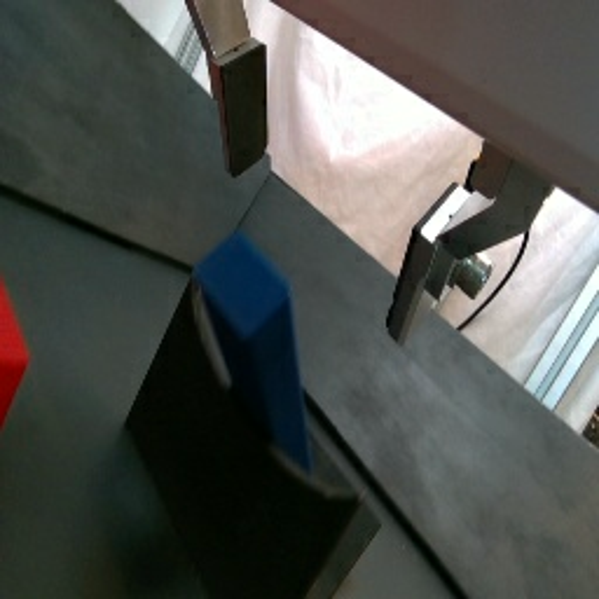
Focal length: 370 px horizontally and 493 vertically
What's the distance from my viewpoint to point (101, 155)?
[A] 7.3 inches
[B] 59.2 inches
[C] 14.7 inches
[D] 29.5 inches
C
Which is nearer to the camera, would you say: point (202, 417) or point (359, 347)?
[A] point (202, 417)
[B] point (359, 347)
A
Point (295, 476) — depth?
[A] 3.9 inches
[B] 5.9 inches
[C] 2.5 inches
B
